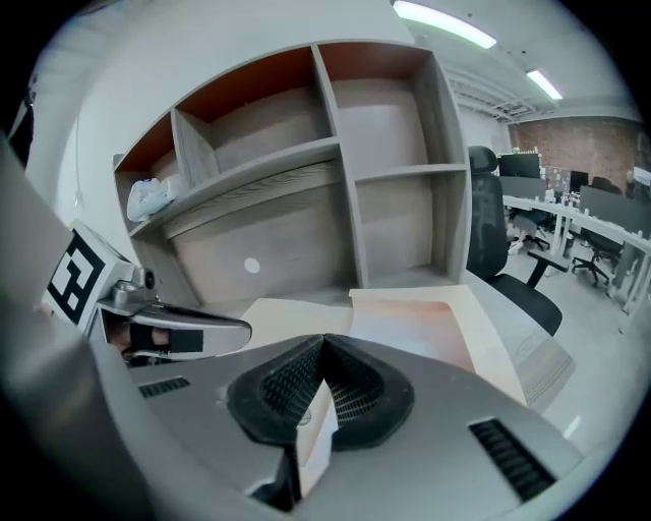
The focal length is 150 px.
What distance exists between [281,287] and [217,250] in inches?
9.26

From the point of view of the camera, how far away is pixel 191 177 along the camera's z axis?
236 mm

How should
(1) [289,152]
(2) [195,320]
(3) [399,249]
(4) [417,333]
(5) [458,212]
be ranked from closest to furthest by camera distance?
(2) [195,320] → (1) [289,152] → (4) [417,333] → (5) [458,212] → (3) [399,249]

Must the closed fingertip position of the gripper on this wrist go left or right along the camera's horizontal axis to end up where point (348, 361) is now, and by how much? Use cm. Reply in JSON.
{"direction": "right", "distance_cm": 2.0}

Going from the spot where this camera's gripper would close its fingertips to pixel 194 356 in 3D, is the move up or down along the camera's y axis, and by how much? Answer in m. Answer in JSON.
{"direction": "down", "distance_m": 0.025}

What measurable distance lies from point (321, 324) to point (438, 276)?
0.342 meters

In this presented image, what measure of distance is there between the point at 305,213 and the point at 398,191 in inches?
9.82

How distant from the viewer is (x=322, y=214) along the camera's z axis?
38.6cm

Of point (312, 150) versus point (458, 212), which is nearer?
point (312, 150)

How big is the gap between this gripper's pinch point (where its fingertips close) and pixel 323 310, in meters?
0.259

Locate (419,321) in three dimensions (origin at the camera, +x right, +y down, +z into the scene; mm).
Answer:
(186, 119, 259)

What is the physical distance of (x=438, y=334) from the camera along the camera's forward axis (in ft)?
0.709

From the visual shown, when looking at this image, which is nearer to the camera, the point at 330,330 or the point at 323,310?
the point at 330,330

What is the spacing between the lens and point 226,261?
1.437 ft

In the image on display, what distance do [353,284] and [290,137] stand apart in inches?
16.64

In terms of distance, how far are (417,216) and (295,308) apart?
41.7 cm

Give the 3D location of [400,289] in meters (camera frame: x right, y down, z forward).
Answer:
(0.150, 0.058, 0.281)

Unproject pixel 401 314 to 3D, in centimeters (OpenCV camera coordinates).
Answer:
(15.9, 11.4, 28.7)

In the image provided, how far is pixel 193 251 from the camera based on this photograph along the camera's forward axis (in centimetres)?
42.3

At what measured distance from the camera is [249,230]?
40.1 cm

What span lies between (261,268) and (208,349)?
364 mm

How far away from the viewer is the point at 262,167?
24.5 centimetres

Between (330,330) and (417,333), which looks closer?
(417,333)

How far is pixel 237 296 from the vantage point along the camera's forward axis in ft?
1.598

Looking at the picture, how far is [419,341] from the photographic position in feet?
0.739

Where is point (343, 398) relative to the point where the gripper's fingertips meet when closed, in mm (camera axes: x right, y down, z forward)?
(19, 33, -31)

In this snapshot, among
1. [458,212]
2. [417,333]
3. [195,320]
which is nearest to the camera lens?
[195,320]
